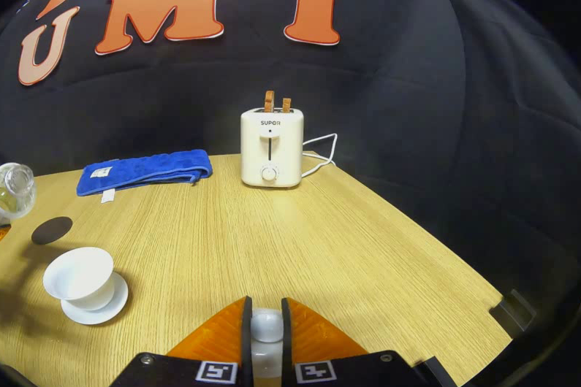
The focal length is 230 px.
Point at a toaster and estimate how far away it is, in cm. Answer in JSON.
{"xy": [272, 125], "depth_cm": 44.0}
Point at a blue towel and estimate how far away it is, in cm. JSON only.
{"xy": [182, 167], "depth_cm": 55.3}
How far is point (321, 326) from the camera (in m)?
0.106
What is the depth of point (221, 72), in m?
0.566
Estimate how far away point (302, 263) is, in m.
0.284
